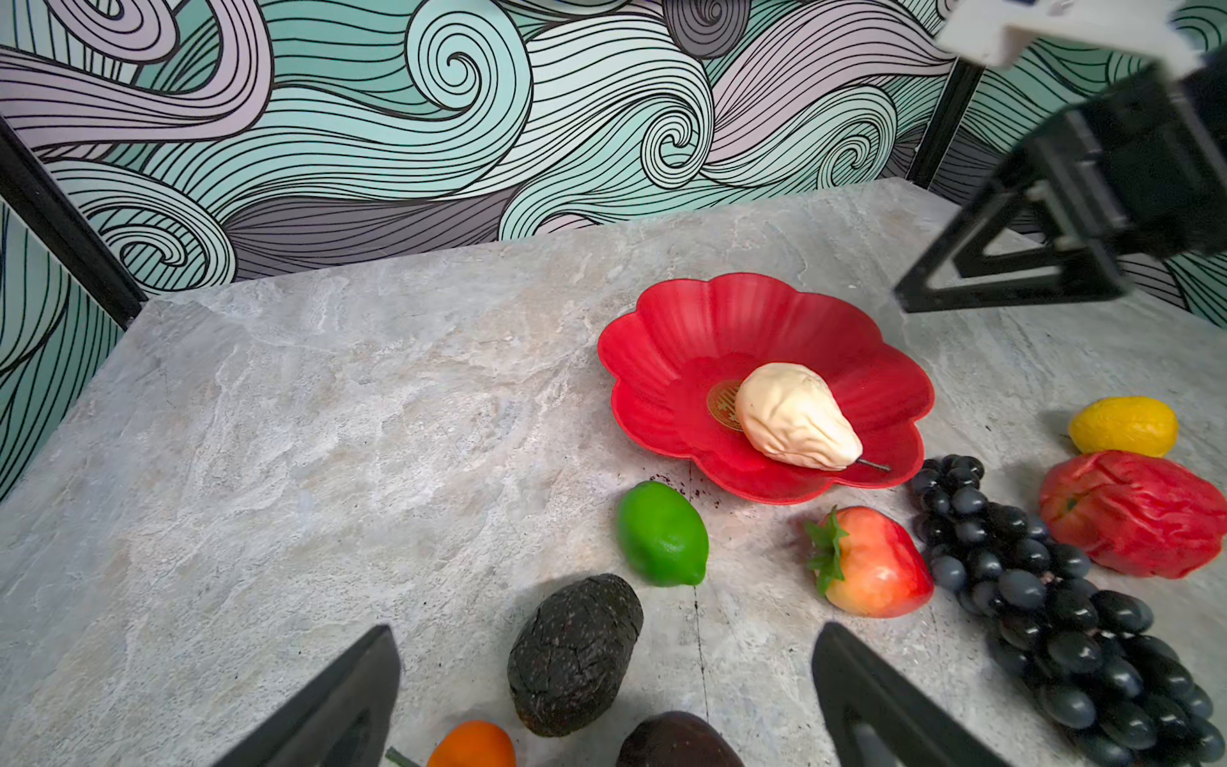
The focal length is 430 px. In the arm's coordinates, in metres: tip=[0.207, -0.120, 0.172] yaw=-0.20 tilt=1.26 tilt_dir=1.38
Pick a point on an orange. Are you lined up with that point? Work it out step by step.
Orange: at (475, 744)
Going straight down, the gripper lands: below the picture
Offset right in the picture ~ -0.059 m
Offset up in the picture ~ 0.006 m
Picture right, in the arm's axes = (cos(yaw), sin(yaw)) = (cos(-0.20), sin(-0.20)) = (0.980, -0.199)
Picture up, in the arm's axes = (-sin(yaw), cos(yaw)) = (0.199, 0.980)
Move = offset right * picture right + offset up * picture up = -0.059 * (0.980, -0.199) + 0.006 * (0.199, 0.980) = (-0.057, 0.018) m
New position = tip + move = (0.207, -0.120) + (-0.057, 0.018) = (0.150, -0.102) m
Length of the move = sqrt((-0.057)**2 + 0.018**2) = 0.060 m
Lined up (within 0.02 m)? 0.060 >= 0.02, so no
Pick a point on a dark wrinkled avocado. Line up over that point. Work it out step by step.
Dark wrinkled avocado: at (572, 648)
Going straight down, the gripper lands: below the picture
Offset right in the picture ~ -0.013 m
Offset up in the picture ~ 0.035 m
Picture right, in the arm's axes = (cos(yaw), sin(yaw)) = (cos(-0.20), sin(-0.20)) = (0.980, -0.199)
Picture up, in the arm's axes = (-sin(yaw), cos(yaw)) = (0.199, 0.980)
Move = offset right * picture right + offset up * picture up = -0.013 * (0.980, -0.199) + 0.035 * (0.199, 0.980) = (-0.006, 0.037) m
New position = tip + move = (0.207, -0.120) + (-0.006, 0.037) = (0.201, -0.083) m
Length of the move = sqrt((-0.006)**2 + 0.037**2) = 0.037 m
Lined up to begin with (within 0.02 m)? 0.037 >= 0.02, so no
